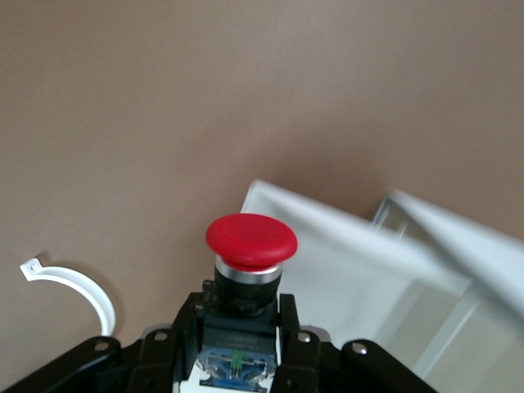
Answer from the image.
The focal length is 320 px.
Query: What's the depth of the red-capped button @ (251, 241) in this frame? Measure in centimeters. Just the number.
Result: 12.8
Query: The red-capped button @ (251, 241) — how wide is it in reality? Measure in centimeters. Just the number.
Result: 3.7
